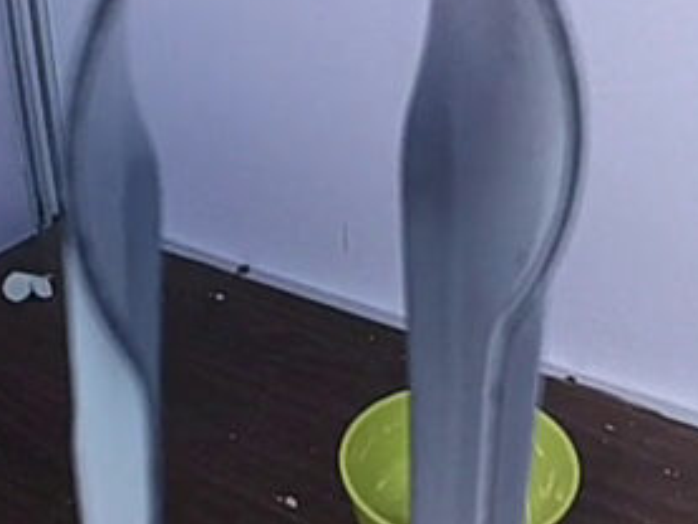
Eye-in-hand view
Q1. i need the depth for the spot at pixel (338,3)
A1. 54.0 cm

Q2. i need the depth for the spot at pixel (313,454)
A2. 46.9 cm

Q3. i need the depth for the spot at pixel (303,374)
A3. 53.6 cm

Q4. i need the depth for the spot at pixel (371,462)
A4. 41.6 cm

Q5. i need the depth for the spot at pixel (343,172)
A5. 59.4 cm

